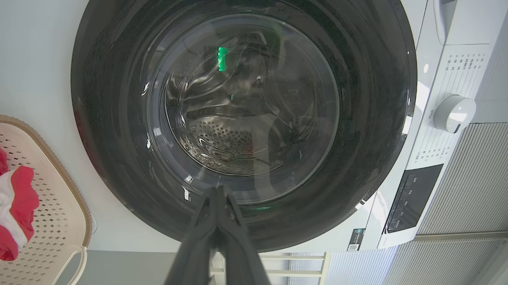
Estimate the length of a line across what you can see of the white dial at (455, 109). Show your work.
True size ≈ 5.0 cm
Opposite edges: (448, 132), (460, 96)
Apparent size = √((460 − 448)² + (132 − 96)²) = 38 px
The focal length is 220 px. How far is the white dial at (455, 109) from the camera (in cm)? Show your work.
Depth = focal length × true size / apparent size = 220 × 5.0 / 38 = 28.9 cm
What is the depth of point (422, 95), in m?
0.281
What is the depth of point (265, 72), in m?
0.310
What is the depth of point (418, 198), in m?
0.358
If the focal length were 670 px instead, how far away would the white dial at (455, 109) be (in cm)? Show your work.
Depth = focal length × true size / apparent size = 670 × 5.0 / 38 = 88.2 cm
